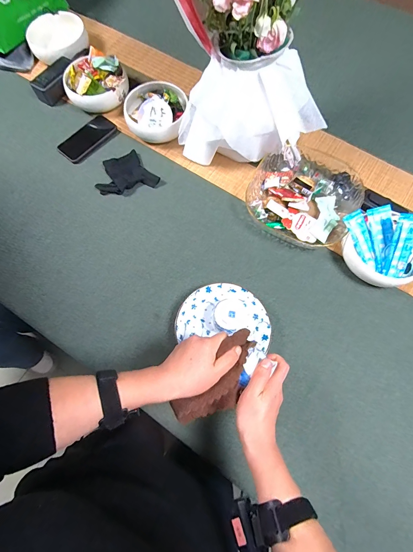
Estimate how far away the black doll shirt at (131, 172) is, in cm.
68.7
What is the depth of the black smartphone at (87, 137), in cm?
73.0
